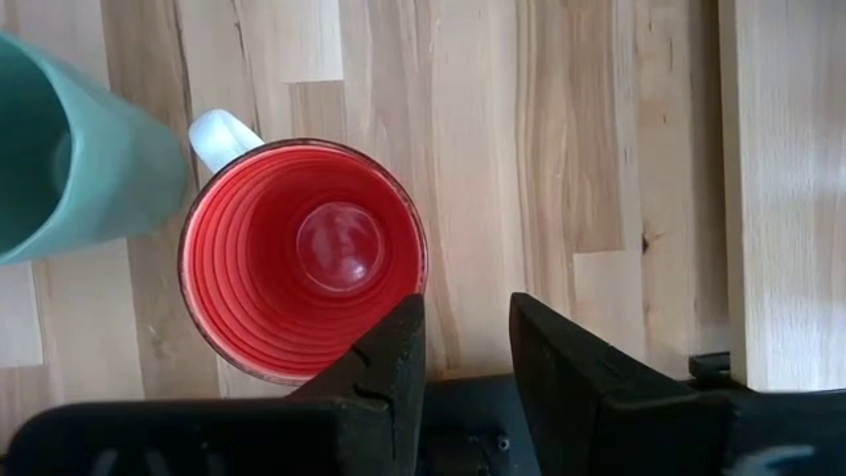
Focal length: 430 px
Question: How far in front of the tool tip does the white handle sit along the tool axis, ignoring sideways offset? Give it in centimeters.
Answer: 7.0 cm

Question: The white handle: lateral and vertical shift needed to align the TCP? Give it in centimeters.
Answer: left: 9.0 cm / up: 3.6 cm

